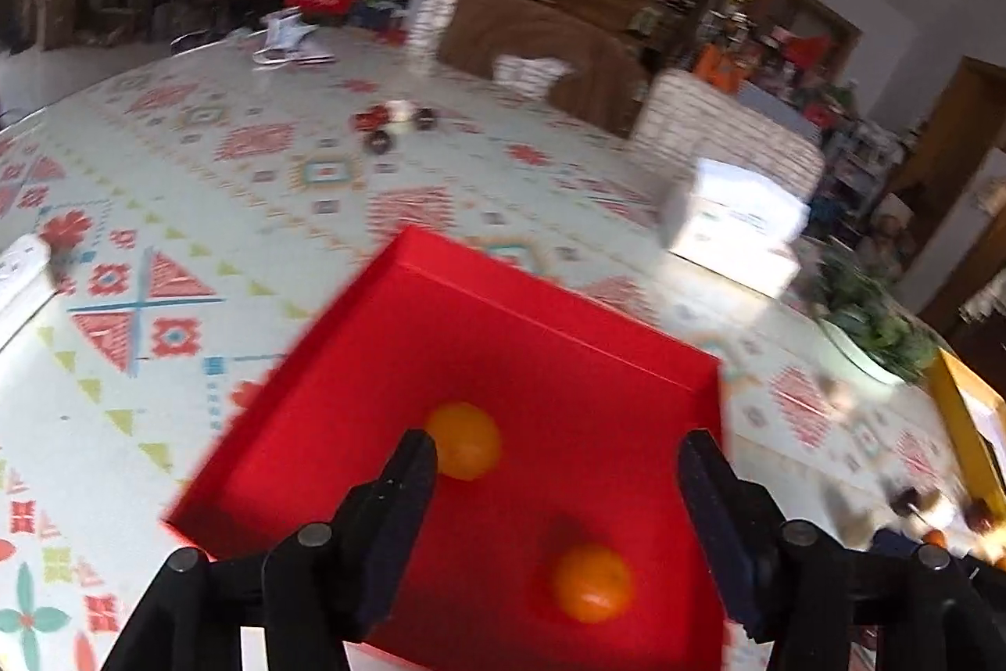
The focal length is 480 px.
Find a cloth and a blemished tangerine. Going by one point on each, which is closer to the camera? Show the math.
Cloth: pixel (492, 23), depth ≈ 82.4 cm
Blemished tangerine: pixel (467, 435), depth ≈ 20.5 cm
Depths: 20.5 < 82.4
Closer to the camera: blemished tangerine
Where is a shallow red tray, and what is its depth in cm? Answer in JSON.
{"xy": [592, 400], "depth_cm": 29.3}
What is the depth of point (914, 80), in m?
3.19
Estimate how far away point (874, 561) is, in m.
0.06
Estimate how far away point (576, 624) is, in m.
0.18
